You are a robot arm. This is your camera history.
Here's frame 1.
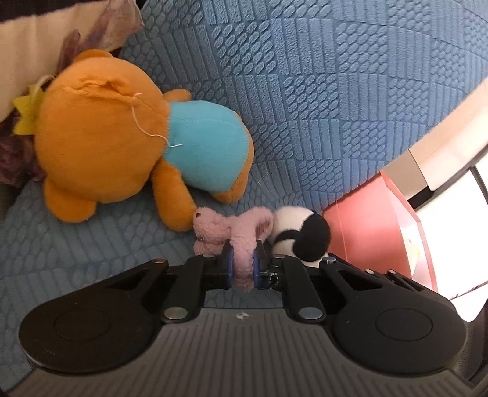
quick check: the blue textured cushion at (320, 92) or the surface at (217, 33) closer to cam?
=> the surface at (217, 33)
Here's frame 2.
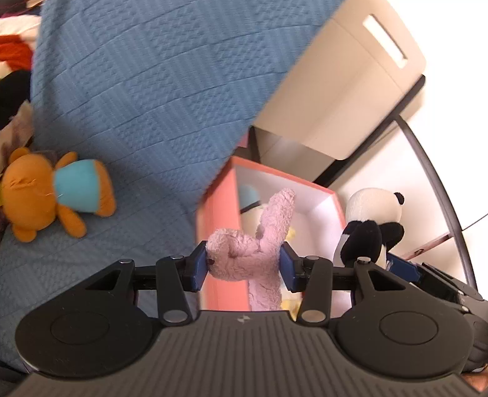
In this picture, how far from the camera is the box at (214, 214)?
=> 441 mm
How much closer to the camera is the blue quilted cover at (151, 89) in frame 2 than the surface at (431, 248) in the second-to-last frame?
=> 219 mm
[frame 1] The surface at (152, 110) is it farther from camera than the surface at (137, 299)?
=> yep
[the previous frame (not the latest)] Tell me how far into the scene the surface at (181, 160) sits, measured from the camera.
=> 184 mm
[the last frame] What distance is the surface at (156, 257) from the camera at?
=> 391 mm
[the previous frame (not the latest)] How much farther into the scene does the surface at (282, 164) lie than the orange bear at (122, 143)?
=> 179 mm
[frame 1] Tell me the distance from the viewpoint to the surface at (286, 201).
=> 338 mm
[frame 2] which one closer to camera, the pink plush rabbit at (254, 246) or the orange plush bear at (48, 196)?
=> the pink plush rabbit
